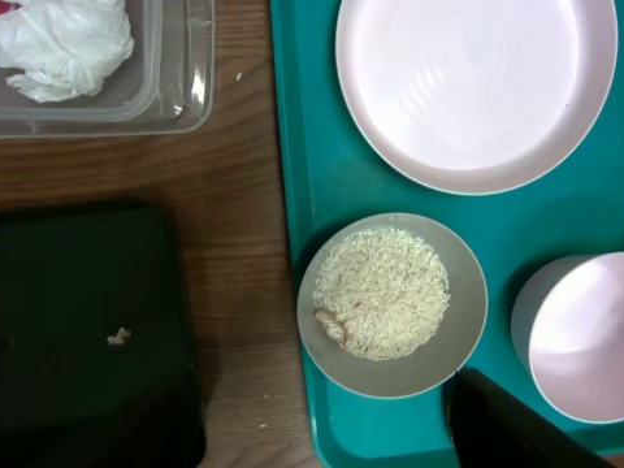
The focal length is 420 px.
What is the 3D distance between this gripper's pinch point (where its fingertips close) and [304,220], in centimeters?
20.3

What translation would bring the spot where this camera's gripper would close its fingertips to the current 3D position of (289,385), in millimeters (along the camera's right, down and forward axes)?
(-19, 79, 221)

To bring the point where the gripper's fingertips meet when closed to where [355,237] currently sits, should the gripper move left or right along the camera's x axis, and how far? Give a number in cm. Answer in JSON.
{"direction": "right", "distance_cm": 2.7}

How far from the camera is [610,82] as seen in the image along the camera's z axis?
270 mm

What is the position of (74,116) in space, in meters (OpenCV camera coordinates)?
(-0.154, -0.076, 0.278)

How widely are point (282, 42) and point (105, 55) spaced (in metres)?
0.10

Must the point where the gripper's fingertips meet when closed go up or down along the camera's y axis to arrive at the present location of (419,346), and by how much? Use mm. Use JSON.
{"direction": "down", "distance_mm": 46}

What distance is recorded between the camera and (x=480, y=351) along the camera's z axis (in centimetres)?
31.8

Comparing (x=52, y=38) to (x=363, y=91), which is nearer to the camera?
(x=52, y=38)

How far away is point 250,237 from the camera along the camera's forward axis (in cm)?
29.9

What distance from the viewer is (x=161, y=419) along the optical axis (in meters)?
0.07

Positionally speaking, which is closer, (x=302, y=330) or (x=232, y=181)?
(x=302, y=330)

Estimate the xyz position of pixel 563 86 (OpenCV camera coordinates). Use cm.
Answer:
(17.6, -10.3, 28.7)

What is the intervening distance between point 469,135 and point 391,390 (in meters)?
0.18

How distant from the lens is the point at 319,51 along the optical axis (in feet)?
0.92

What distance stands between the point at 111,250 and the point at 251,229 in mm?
95

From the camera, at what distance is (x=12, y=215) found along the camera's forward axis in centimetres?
28.8

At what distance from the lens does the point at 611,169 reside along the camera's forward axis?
0.30 m

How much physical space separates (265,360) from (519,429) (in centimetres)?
26.5

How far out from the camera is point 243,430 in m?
0.32

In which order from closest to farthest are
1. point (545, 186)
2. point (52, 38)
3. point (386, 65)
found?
point (52, 38) → point (386, 65) → point (545, 186)

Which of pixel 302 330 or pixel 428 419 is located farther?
pixel 428 419

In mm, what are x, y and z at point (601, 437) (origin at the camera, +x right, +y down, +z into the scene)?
(235, 165, 330)

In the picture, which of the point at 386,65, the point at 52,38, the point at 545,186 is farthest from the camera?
the point at 545,186

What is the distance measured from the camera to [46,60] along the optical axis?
23.6 cm

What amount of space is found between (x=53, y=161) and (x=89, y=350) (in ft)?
0.43

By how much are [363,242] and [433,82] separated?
0.390ft
